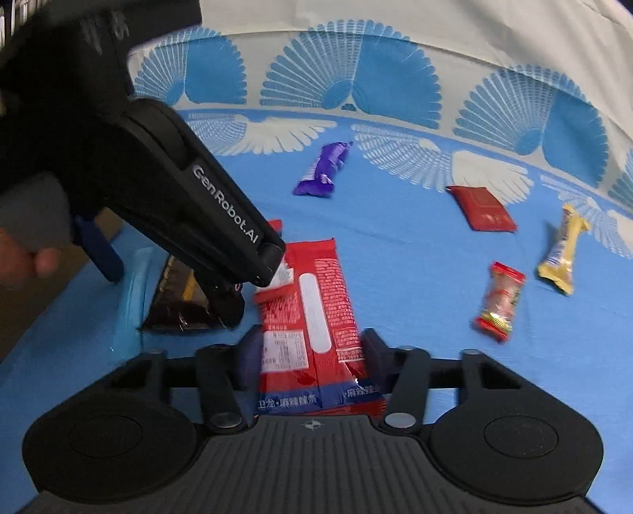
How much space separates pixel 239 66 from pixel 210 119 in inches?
4.09

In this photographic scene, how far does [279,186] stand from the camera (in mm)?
283

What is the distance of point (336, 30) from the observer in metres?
0.323

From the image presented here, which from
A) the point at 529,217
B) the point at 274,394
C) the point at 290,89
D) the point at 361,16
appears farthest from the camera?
the point at 290,89

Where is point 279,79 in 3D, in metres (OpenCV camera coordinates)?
(-0.053, -0.279, 0.382)

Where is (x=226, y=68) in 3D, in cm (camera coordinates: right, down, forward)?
(-14.3, -31.7, 38.7)

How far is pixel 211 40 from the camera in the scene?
0.364 meters

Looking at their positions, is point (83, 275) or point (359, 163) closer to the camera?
point (83, 275)

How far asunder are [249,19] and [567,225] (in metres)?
0.506

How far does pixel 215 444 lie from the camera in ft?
0.157

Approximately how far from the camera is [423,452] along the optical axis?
4.6 centimetres

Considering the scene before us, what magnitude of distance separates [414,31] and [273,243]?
15.23 inches

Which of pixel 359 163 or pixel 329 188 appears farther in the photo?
pixel 359 163

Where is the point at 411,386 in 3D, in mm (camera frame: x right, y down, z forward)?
(25, 32, 70)

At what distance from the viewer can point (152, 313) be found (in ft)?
0.513

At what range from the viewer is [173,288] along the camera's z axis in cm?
16.7

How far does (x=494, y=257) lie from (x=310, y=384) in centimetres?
18.4

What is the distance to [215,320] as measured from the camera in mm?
158

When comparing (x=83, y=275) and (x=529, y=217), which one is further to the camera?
(x=529, y=217)

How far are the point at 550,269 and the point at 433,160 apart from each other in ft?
0.669

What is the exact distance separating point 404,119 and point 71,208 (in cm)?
40.1

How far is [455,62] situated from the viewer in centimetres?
30.2

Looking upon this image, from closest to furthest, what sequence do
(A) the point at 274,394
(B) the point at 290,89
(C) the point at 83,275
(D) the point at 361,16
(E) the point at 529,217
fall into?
(A) the point at 274,394
(C) the point at 83,275
(E) the point at 529,217
(D) the point at 361,16
(B) the point at 290,89
